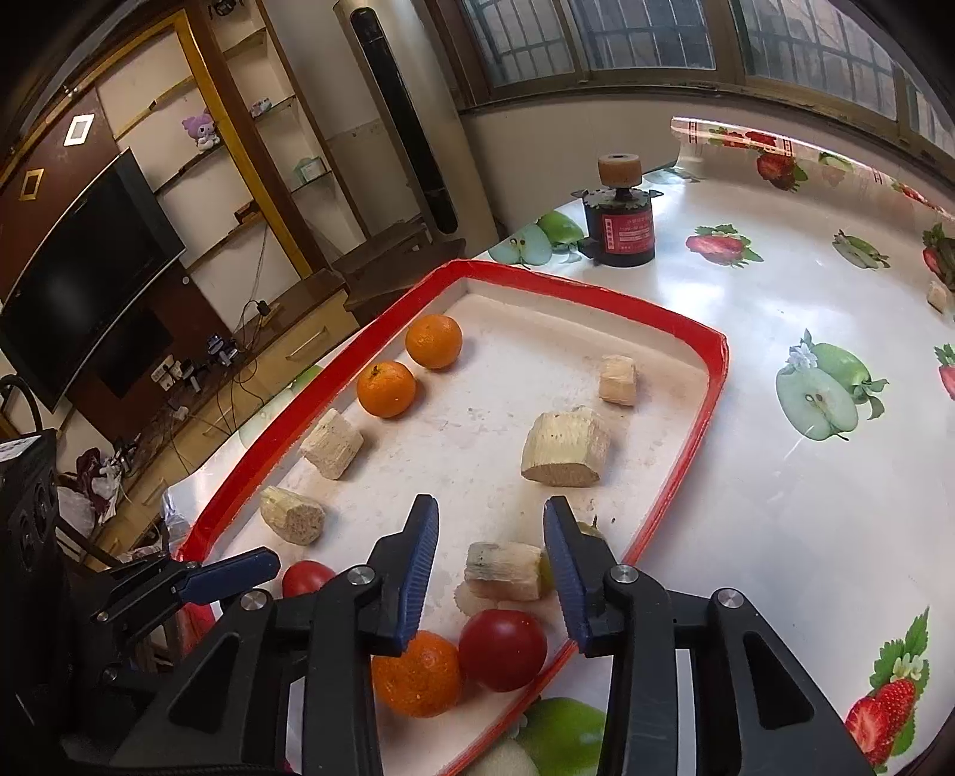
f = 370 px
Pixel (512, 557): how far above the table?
around 26 millimetres
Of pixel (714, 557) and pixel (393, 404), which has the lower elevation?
pixel (714, 557)
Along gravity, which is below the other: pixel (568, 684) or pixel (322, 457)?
pixel (568, 684)
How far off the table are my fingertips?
around 40 millimetres
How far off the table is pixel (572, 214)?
around 22 millimetres
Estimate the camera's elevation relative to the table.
around 157 millimetres
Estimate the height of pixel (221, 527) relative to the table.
around 20 millimetres
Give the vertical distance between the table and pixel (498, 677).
around 26 millimetres
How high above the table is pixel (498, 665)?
around 28 millimetres
